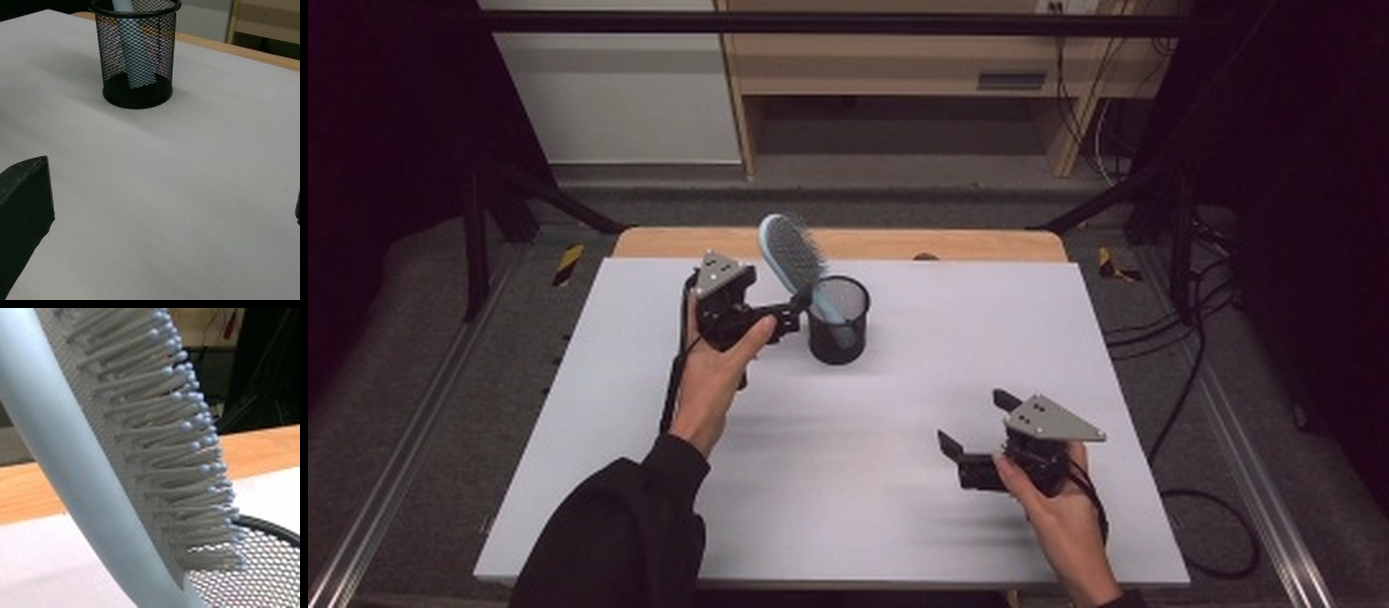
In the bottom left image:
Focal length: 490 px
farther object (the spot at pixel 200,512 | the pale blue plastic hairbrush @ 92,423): The spot at pixel 200,512
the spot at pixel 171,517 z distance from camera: 12.3 centimetres
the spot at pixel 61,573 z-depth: 29.7 centimetres
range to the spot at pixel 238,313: 173.6 centimetres
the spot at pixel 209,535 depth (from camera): 12.9 centimetres
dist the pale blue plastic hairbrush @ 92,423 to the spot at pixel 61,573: 21.5 centimetres
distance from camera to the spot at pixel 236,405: 153.8 centimetres
